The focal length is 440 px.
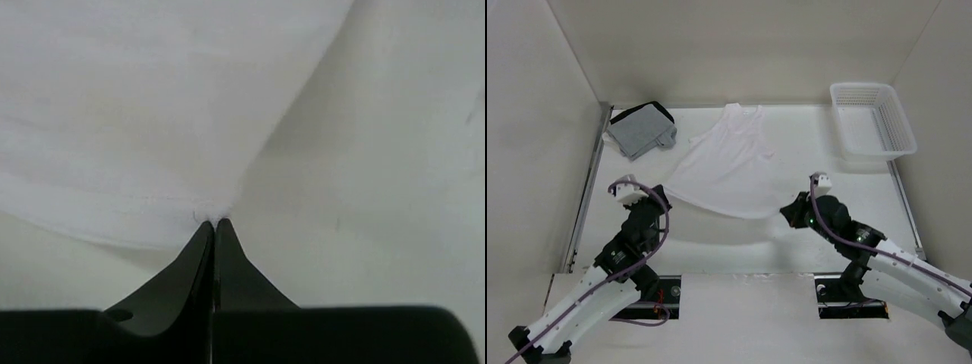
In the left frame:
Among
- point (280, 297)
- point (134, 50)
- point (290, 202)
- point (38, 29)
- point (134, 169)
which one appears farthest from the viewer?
point (38, 29)

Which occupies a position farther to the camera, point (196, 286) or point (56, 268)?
point (56, 268)

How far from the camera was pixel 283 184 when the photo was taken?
0.30m

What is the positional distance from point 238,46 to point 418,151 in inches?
5.99

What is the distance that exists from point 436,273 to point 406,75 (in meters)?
0.12

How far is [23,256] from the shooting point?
1.378 feet

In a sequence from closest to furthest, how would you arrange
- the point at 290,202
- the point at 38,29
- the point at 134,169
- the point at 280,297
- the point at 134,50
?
the point at 280,297, the point at 290,202, the point at 134,169, the point at 134,50, the point at 38,29

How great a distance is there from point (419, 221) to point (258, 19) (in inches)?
7.23

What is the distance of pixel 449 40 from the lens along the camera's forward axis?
0.868ft

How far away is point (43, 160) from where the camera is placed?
377 millimetres

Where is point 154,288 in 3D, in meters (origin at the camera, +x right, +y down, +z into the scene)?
(-0.018, 0.022, 0.091)

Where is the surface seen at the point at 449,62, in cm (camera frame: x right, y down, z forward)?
(12.4, -7.2, 26.3)

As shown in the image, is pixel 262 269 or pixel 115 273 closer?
pixel 262 269

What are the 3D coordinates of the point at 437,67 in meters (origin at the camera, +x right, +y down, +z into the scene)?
(0.118, -0.069, 0.266)

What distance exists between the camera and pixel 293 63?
0.31 m

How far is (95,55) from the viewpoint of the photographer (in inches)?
15.17

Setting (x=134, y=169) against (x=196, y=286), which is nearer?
(x=196, y=286)

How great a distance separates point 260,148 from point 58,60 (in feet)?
0.72

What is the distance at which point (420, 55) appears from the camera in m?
0.27

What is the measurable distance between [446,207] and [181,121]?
0.20m

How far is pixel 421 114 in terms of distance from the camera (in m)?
0.27

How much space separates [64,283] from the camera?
39.0 cm

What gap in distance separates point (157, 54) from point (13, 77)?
0.16 meters
